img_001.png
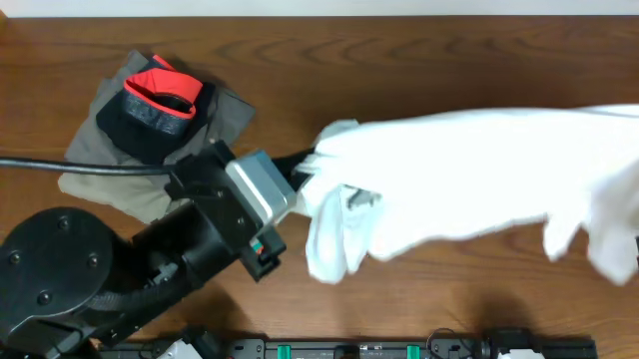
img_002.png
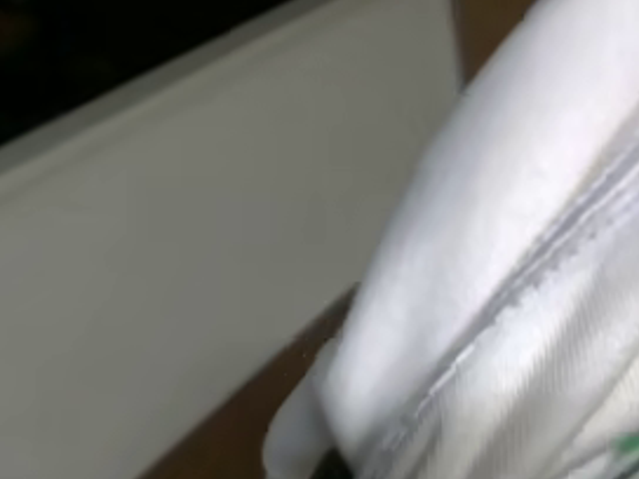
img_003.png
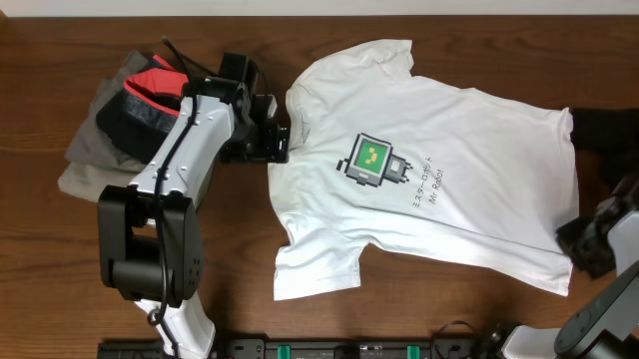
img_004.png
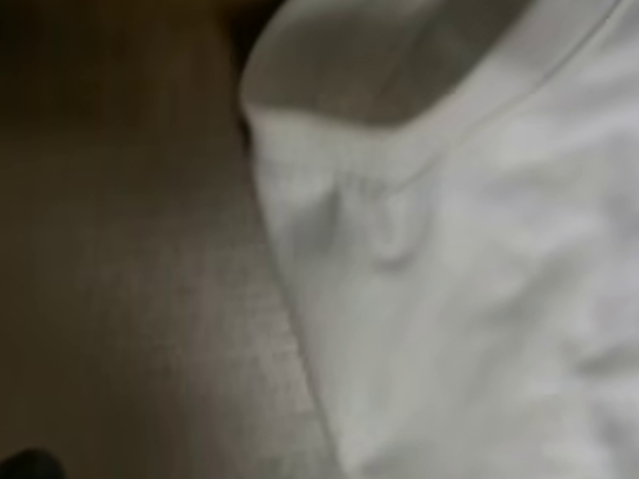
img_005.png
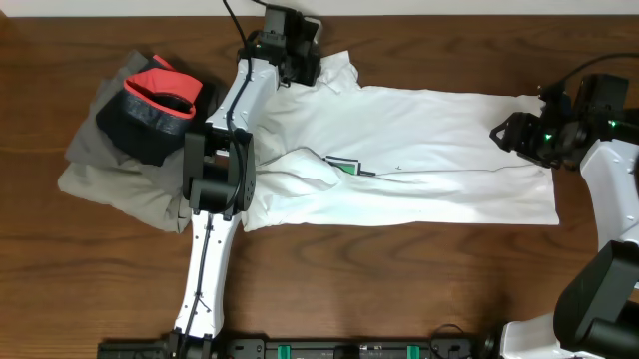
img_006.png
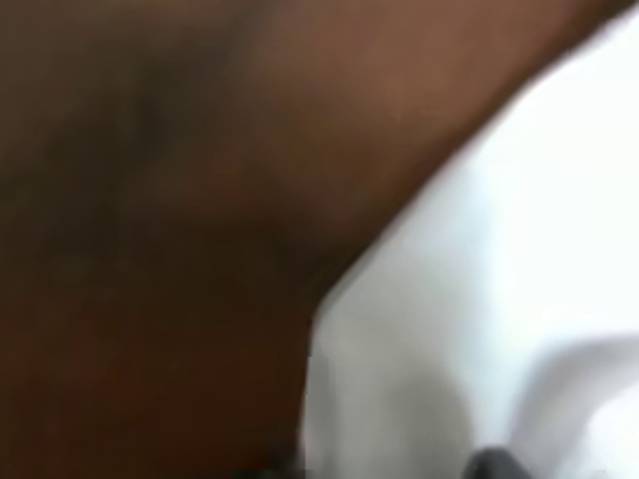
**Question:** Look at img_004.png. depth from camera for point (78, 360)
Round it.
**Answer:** 17 cm.

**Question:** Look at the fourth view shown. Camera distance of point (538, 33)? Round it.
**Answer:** 15 cm.

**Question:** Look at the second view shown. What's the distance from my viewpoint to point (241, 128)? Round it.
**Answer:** 85 cm.

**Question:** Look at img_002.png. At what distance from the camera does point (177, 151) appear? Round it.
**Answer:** 79 cm.

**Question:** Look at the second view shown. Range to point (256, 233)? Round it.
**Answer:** 90 cm.

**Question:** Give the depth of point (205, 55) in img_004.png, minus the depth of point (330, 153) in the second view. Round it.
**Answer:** -81 cm.

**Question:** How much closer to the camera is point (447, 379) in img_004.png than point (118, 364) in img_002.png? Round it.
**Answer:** 62 cm.

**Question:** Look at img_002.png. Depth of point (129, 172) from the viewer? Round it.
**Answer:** 76 cm.

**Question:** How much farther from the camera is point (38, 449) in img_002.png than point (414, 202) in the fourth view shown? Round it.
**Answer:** 59 cm.

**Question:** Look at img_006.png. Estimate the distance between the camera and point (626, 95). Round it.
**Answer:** 11 cm.

